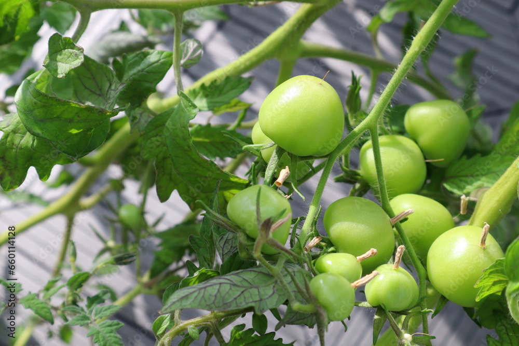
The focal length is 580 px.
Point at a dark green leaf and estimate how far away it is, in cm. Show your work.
Pixel: (235, 292)
Edges: (166, 301), (302, 281)
Apparent size = √((302 − 166)² + (301 − 281)²) = 137 px
Real size ≈ 7.4 cm
Depth = focal length × real size / apparent size = 580 × 7.4 / 137 = 31.3 cm
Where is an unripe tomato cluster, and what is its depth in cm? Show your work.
Pixel: (364, 215)
Edges: (262, 105), (474, 298)
Apparent size = √((474 − 262)² + (298 − 105)²) = 287 px
Real size ≈ 18.0 cm
Depth = focal length × real size / apparent size = 580 × 18.0 / 287 = 36.4 cm
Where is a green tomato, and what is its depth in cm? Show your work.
Pixel: (303, 116)
Edges: (264, 101), (343, 131)
Apparent size = √((343 − 264)² + (131 − 101)²) = 85 px
Real size ≈ 5.1 cm
Depth = focal length × real size / apparent size = 580 × 5.1 / 85 = 34.8 cm
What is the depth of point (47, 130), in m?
0.379
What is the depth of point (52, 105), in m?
0.377
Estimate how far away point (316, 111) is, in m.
0.351
